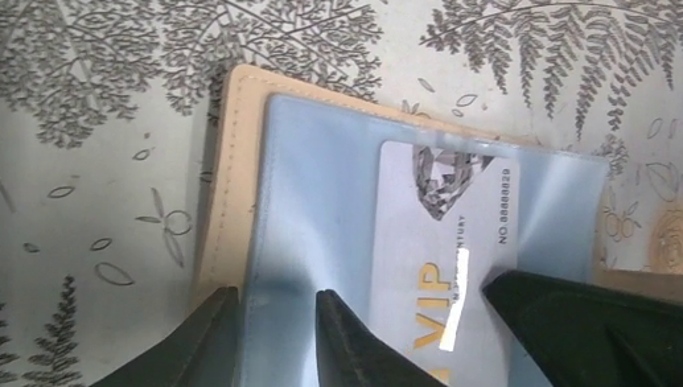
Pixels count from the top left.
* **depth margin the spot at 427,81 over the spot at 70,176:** 6.0 centimeters
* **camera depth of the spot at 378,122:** 17.4 centimeters
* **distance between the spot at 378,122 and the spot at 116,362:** 10.0 centimeters
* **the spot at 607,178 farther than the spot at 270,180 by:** 8.7 centimeters
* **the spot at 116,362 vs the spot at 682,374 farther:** the spot at 682,374
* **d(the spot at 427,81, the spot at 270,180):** 6.7 centimeters
